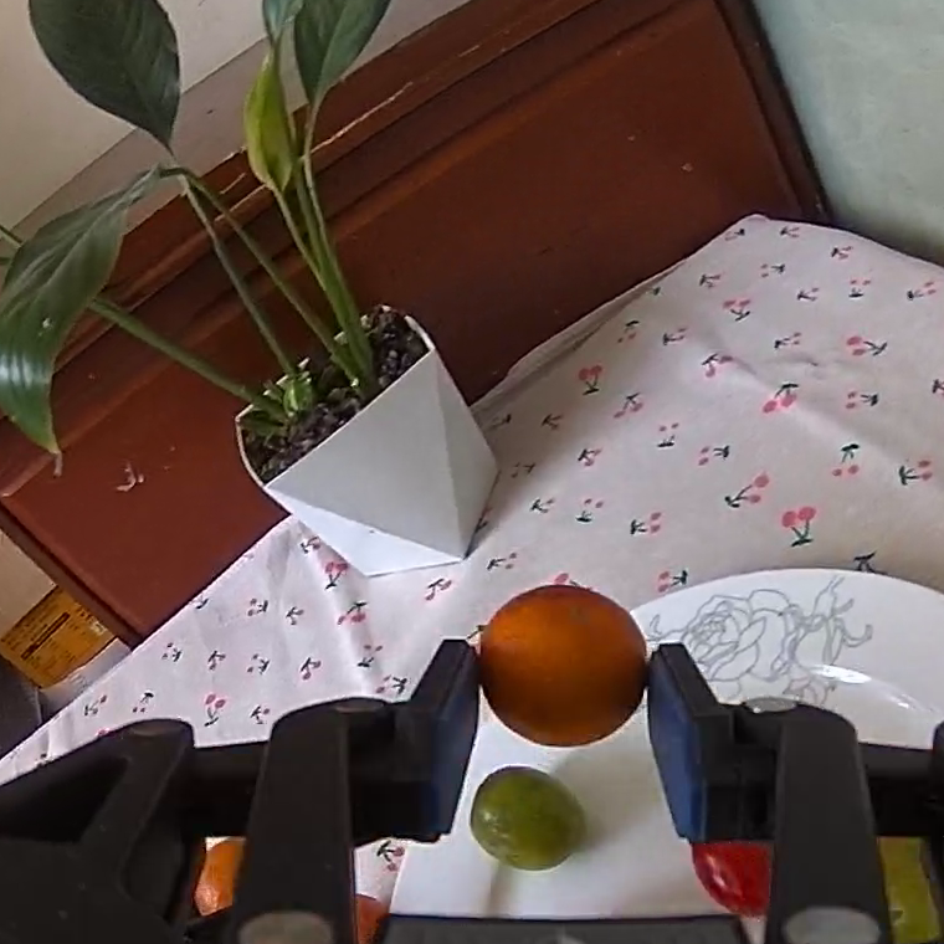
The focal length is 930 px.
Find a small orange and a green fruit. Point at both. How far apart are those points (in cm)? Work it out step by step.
Small orange: pixel (559, 651), depth ≈ 13.6 cm
Green fruit: pixel (524, 819), depth ≈ 23.9 cm
Offset across the image ≈ 7.2 cm
Depth offset = 23.9 - 13.6 = 10.3 cm
Straight-line distance = sqrt(offset across the image^2 + depth offset^2) = sqrt(7.2^2 + 10.3^2) = 12.6 cm
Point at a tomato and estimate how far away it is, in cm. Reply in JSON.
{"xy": [732, 875], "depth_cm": 20.7}
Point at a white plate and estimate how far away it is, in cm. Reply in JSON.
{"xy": [897, 656], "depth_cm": 24.1}
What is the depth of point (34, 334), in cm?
18.3
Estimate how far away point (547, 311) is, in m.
0.457
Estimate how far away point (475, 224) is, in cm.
42.1
